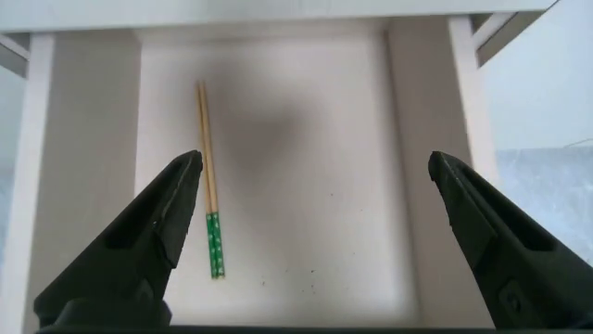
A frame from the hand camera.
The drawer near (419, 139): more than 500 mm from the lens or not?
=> no
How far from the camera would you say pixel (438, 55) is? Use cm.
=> 24.3 cm
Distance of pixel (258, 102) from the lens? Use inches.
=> 14.1 in
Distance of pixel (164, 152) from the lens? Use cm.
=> 35.0 cm
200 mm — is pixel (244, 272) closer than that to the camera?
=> no
